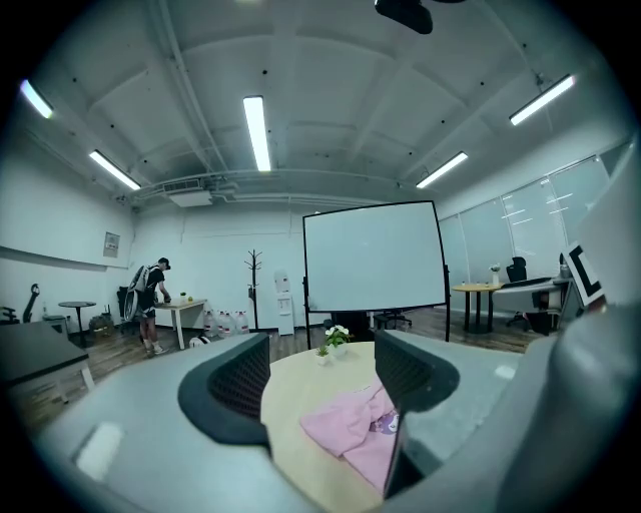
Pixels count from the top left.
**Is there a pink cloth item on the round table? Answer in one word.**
Yes

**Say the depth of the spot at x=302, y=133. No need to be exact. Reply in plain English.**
230 cm or so.

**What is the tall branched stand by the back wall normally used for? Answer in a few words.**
Hanging coats and hats

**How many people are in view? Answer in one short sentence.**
There is one person in view.

